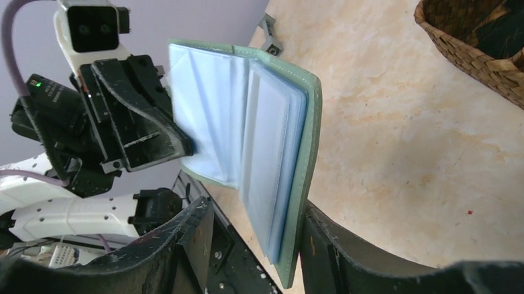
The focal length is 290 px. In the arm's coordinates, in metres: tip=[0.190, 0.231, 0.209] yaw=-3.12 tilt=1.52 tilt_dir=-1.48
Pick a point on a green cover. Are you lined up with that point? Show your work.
Green cover: at (304, 80)
Spot straight below the gripper: (431, 268)
Offset right in the picture ≈ 0.062 m (as if seen from straight overhead; perspective puts the point's pixel left of the landing spot)
Offset up in the picture ≈ 0.017 m
Picture right, in the arm's axes = (cos(yaw), sin(yaw)) = (cos(-3.12), sin(-3.12)) = (-1.000, -0.022)
Picture up, in the arm's axes = (-sin(yaw), cos(yaw)) = (0.022, -1.000)
Move = offset right * picture right + offset up * picture up = 0.062 * (-1.000, -0.022) + 0.017 * (0.022, -1.000) = (-0.062, -0.018) m
Target = tip + move = (0.190, 0.231) + (-0.062, -0.018) = (0.128, 0.213) m
Length of the move = sqrt((-0.062)^2 + (-0.018)^2) = 0.065 m
Lined up (within 0.02 m)? 0.065 >= 0.02, so no
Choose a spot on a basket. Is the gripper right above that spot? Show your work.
Basket: at (449, 18)
Spot straight below the gripper: (431, 268)
Offset right in the picture ≈ 0.109 m
Offset up in the picture ≈ 0.200 m
Picture right, in the arm's axes = (cos(yaw), sin(yaw)) = (cos(-3.12), sin(-3.12)) = (-1.000, -0.022)
Picture up, in the arm's axes = (-sin(yaw), cos(yaw)) = (0.022, -1.000)
Move = offset right * picture right + offset up * picture up = 0.109 * (-1.000, -0.022) + 0.200 * (0.022, -1.000) = (-0.105, -0.202) m
Target = tip + move = (0.190, 0.231) + (-0.105, -0.202) = (0.085, 0.029) m
Length of the move = sqrt((-0.105)^2 + (-0.202)^2) = 0.228 m
Lined up (within 0.02 m)? 0.228 >= 0.02, so no
